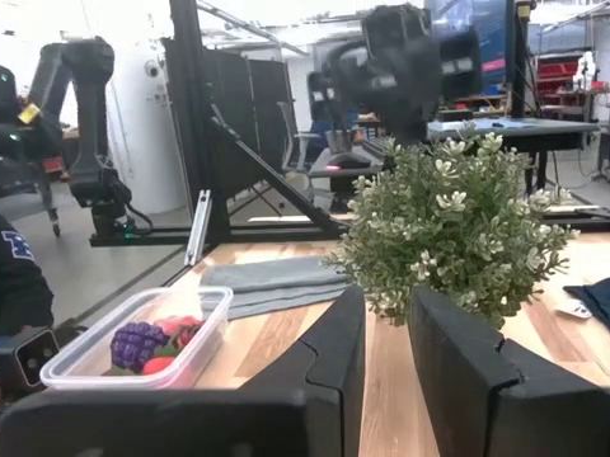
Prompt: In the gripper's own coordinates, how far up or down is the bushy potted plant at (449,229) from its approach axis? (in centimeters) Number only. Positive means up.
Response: -4.6

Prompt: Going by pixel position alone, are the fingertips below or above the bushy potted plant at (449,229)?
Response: below

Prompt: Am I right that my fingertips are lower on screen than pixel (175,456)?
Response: no

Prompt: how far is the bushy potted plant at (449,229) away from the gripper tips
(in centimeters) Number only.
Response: 19.6

